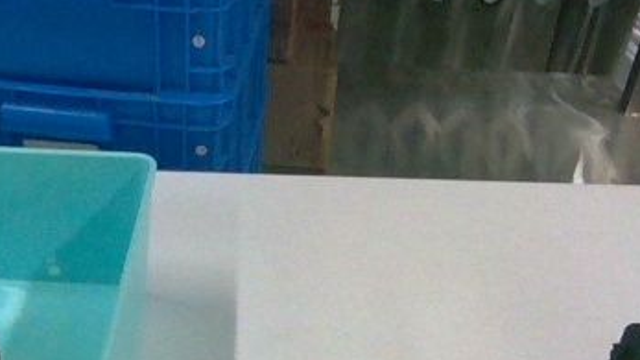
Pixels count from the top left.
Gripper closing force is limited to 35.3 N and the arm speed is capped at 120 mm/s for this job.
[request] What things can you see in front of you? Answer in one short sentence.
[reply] I can see a teal plastic bin, a white tabletop, blue plastic crates, something brown beside the crates, a shiny grey area behind the table and a small part of a black object at the lower right.
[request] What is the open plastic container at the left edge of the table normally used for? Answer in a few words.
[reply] Holding or storing items
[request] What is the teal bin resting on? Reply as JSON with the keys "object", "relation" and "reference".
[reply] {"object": "teal bin", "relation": "on", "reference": "white table"}
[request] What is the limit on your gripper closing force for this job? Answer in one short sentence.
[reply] My gripper closing force is limited to 35.3 N.
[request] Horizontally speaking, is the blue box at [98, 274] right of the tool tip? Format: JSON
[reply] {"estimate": false}
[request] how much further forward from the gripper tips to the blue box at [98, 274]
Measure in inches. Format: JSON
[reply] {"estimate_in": 12.5}
